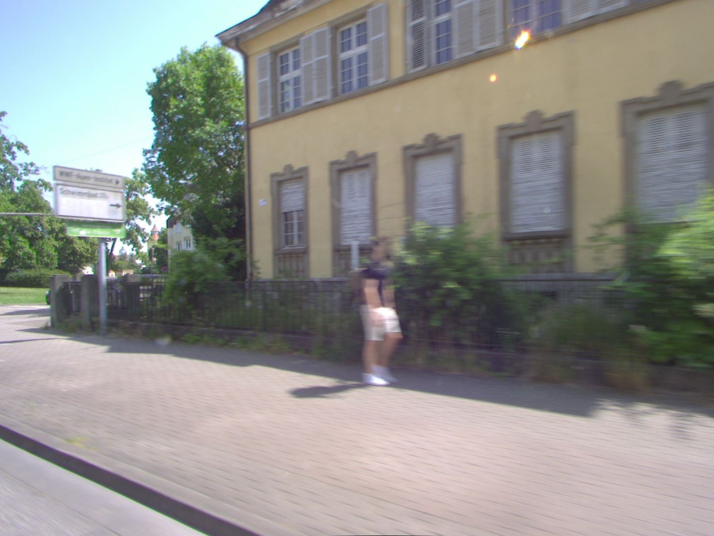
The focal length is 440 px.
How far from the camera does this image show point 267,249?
14.0 metres

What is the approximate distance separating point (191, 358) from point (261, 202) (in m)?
7.27

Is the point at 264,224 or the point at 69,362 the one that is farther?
the point at 264,224

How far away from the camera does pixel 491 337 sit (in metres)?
6.21

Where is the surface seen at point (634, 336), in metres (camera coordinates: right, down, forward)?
(3.48, 0.82, 5.27)

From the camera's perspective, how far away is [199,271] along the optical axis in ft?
31.7

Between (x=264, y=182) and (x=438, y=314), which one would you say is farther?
(x=264, y=182)

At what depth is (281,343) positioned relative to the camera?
7963mm

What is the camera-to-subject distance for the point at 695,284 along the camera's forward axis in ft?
15.2

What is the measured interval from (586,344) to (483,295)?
147 centimetres

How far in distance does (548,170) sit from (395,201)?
12.1ft

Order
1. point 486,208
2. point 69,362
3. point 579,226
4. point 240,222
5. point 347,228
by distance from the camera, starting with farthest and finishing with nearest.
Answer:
point 240,222, point 347,228, point 486,208, point 579,226, point 69,362

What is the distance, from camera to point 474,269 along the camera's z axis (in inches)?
240

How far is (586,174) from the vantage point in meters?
8.42

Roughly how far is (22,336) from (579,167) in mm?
13509

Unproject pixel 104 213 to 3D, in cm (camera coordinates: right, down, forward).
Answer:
(-607, -125, 1097)

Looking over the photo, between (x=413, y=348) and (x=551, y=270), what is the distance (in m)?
4.18

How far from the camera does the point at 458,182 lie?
397 inches

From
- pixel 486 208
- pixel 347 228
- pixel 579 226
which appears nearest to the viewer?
pixel 579 226

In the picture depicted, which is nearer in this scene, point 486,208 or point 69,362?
point 69,362

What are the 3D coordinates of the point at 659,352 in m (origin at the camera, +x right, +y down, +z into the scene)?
(3.45, 0.92, 4.78)

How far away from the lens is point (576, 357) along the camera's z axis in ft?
17.7

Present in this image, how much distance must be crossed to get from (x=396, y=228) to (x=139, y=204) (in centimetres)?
7893
